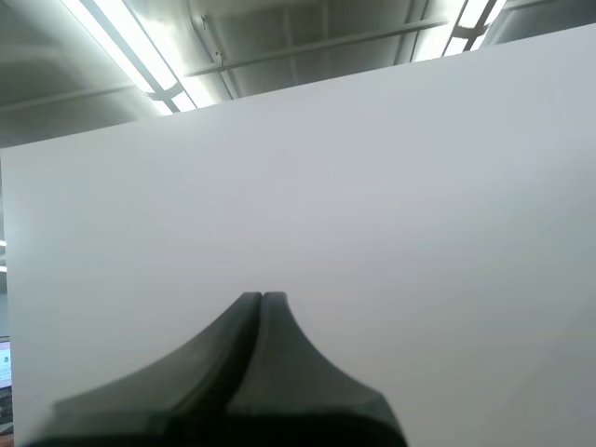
A straight line from the surface at (379, 339) to the surface at (107, 45) would be 77.1 in long.
Relative to the camera, the surface at (379, 339) sits at a depth of 20.4 in.
Between the surface at (291, 37) and the surface at (11, 154), the one that comes first in depth is the surface at (11, 154).
Looking through the camera, the surface at (107, 45) is about 69.7 in away.
